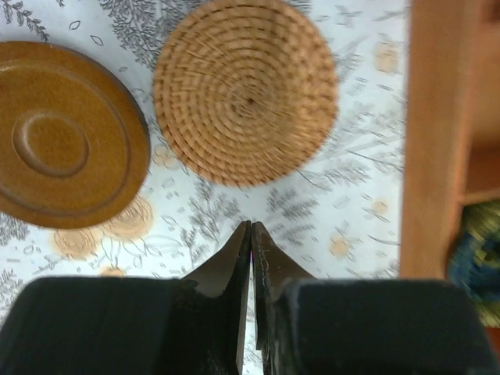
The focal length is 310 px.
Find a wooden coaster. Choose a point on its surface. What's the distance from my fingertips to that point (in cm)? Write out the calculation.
Where the fingertips would meet: pixel (251, 229), depth: about 14.9 cm
Wooden coaster: pixel (75, 140), depth: about 17.4 cm
Forward = object depth - fingertip depth = 17.4 - 14.9 = 2.5 cm
Right of the fingertips: about -10.1 cm
Down from the fingertips: about -4.8 cm
Total distance = sqrt(forward^2 + right^2 + down^2) = sqrt(2.5^2 + (-10.1)^2 + (-4.8)^2) = 11.5 cm
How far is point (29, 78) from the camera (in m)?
0.157
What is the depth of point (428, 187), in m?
0.180
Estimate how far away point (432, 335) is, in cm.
2.9
